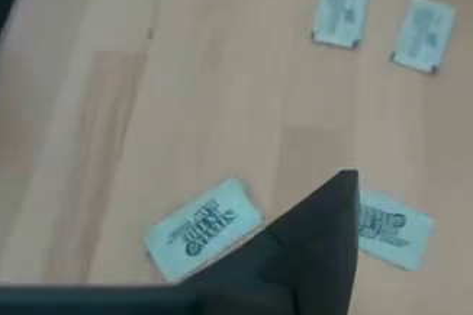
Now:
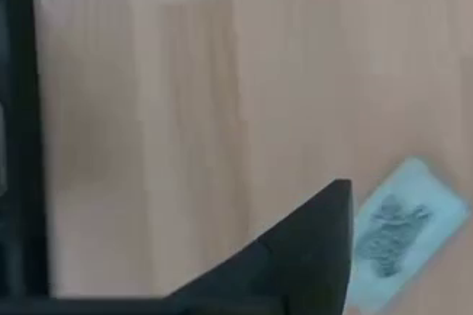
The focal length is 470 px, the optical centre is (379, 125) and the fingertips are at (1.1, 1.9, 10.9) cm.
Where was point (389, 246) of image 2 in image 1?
[202, 234]
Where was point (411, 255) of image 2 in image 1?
[214, 244]
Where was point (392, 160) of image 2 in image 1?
[220, 179]
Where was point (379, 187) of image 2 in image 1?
[205, 193]
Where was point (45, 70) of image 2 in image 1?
out of view
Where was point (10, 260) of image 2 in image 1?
out of view
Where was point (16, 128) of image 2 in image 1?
out of view
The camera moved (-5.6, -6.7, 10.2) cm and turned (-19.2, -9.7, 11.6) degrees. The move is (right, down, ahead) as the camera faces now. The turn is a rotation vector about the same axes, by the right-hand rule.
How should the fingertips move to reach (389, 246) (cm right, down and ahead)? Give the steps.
Match in image 1: (202, 234)
Lens distortion: small
With the camera's turn undone = (202, 234) rotated by (19.2, 9.7, -11.6) degrees = (300, 97)
Disparity in y = 97 − 246 = -149 px
Pixels from centre = 97 − 125 = -28 px
Depth = (focal length × move down − pixels from centre × move ahead) / disparity = (470 × (-6.7) − (-28) × 10.2) / (-149) = (-3149 − (-285.6)) / (-149) = -2863.4 / (-149) = 19.2 cm
Right of the camera = (x − centre x) × depth / focal length = (389 − 379) × 19.2 / 470 = 0.4 cm
Down from the camera = (y − centre y) × depth / focal length = (246 − 125) × 19.2 / 470 = 4.9 cm
From the fingertips = (right, down, depth) − fingertips = (0.4, 4.9, 19.2) − (1.1, 1.9, 10.9) = (-0.7, 3.0, 8.3) cm
Is that point where the fingertips would close? no
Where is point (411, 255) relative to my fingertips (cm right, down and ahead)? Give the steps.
Match in image 1: (214, 244)
Lens distortion: small
With the camera's turn undone = (214, 244) rotated by (19.2, 9.7, -11.6) degrees = (313, 104)
Disparity in y = 104 − 255 = -151 px
Pixels from centre = 104 − 125 = -21 px
Depth = (focal length × move down − pixels from centre × move ahead) / disparity = (470 × (-6.7) − (-21) × 10.2) / (-151) = (-3149 − (-214.2)) / (-151) = -2934.8 / (-151) = 19.4 cm
Right of the camera = (x − centre x) × depth / focal length = (411 − 379) × 19.4 / 470 = 1.3 cm
Down from the camera = (y − centre y) × depth / focal length = (255 − 125) × 19.4 / 470 = 5.4 cm
From the fingertips = (right, down, depth) − fingertips = (1.3, 5.4, 19.4) − (1.1, 1.9, 10.9) = (0.2, 3.5, 8.5) cm
Is that point where the fingertips would close? no
